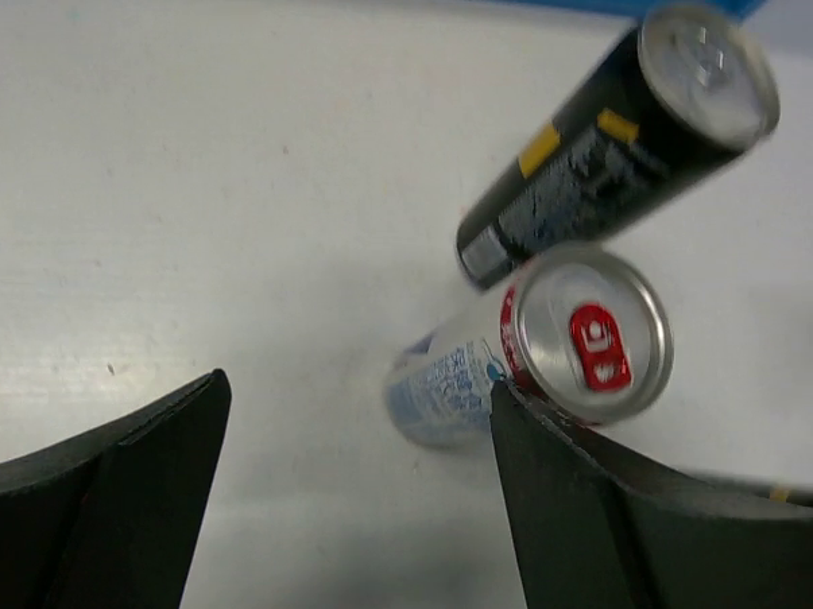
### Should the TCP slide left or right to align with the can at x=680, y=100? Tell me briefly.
Looks like right.

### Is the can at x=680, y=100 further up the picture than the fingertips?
Yes.

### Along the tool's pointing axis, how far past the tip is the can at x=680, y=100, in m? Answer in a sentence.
That'd be 0.076m.

